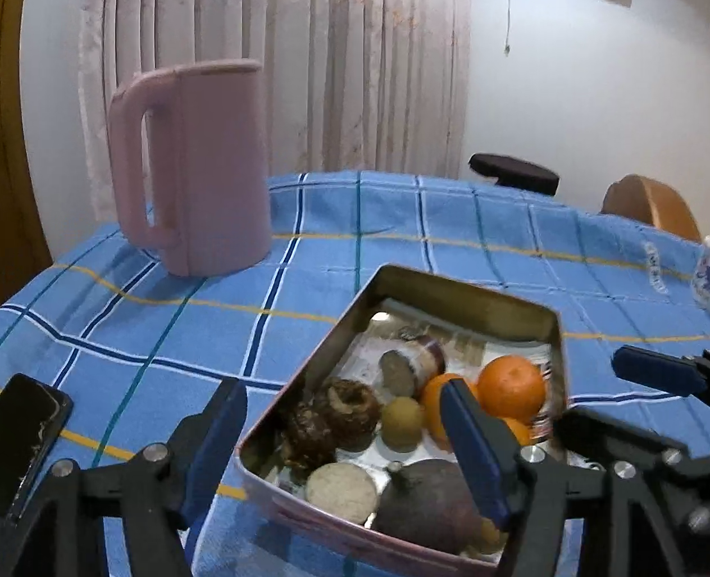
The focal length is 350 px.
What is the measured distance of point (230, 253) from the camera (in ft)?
1.09

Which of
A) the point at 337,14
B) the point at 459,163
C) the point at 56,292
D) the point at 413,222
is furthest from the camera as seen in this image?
the point at 459,163

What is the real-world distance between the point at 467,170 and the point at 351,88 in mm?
1534

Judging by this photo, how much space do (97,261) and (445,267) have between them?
14.84 inches

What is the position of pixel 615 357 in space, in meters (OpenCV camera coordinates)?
(0.144, 0.037, 0.148)

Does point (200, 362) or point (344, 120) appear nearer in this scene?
point (200, 362)

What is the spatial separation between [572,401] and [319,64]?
1319mm

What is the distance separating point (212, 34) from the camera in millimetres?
726

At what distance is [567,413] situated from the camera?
10.1 cm

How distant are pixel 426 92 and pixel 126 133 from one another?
2046 millimetres

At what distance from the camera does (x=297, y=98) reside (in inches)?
43.21

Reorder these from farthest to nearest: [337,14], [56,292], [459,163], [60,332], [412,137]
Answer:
1. [459,163]
2. [412,137]
3. [337,14]
4. [56,292]
5. [60,332]

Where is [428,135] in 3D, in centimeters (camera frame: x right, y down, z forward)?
(47.6, -97.3, 201.3)

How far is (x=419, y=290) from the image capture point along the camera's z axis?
0.28 metres

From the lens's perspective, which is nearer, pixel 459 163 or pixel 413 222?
pixel 413 222

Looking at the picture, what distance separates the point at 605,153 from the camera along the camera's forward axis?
73.65 inches

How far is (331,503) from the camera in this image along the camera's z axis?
0.13m

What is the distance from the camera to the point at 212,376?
0.708 feet

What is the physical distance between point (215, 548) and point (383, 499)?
0.09m

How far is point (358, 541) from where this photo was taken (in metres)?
0.11

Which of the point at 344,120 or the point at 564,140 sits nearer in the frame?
the point at 344,120

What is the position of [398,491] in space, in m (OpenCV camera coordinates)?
(0.018, 0.082, 0.122)

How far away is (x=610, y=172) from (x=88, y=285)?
2821 mm
